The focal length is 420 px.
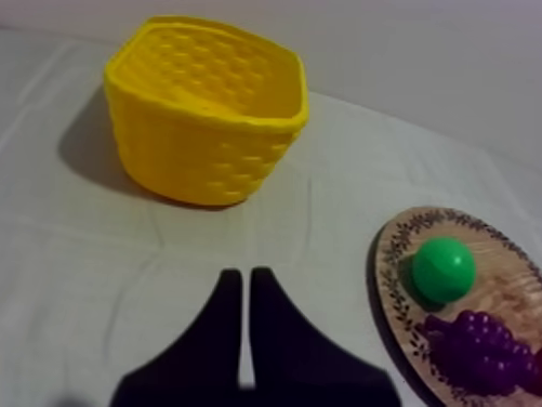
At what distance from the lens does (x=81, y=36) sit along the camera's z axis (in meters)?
0.62

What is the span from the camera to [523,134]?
2.515 feet

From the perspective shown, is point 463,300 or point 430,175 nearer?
point 463,300

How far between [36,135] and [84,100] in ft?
0.36

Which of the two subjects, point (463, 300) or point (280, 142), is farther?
point (463, 300)

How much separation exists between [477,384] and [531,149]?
2.198 ft

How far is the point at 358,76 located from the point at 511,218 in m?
0.35

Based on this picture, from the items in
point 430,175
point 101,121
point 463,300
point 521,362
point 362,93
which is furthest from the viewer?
point 362,93

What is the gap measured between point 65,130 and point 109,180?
110 millimetres

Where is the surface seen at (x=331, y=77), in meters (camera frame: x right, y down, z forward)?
(0.105, -0.215, 0.689)

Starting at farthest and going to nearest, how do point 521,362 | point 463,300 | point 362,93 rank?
point 362,93 > point 463,300 > point 521,362

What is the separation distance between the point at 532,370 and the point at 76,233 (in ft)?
1.50

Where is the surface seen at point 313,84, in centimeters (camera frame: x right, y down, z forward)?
(7.4, -20.3, 69.9)

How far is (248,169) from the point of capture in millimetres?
385

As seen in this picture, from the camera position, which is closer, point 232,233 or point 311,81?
point 232,233

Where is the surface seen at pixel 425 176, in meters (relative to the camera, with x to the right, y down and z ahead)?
(0.241, -0.041, 0.620)

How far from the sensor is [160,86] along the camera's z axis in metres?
0.51

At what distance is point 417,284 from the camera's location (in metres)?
0.41

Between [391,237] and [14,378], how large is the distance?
0.40 metres

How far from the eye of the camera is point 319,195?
1.626 ft

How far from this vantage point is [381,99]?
0.72 metres

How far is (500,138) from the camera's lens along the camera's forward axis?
77.1 centimetres

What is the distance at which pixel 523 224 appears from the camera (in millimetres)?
607
